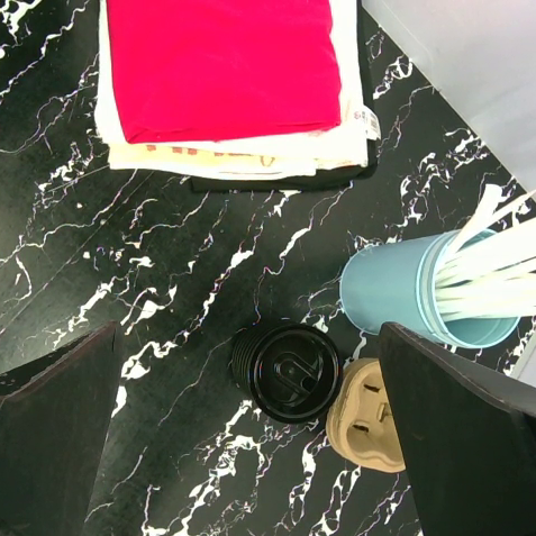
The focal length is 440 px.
Operator: Suppose I rotate this shot 90° clockwise to make it portrait. Will the teal cup @ (387, 280) sit lower or higher in the frame than the dark cup @ (287, 365)?
Robot: lower
Operator: Starting from the middle of the photo, should the arm slide left or right to touch the teal cup @ (387, 280)?
Robot: right
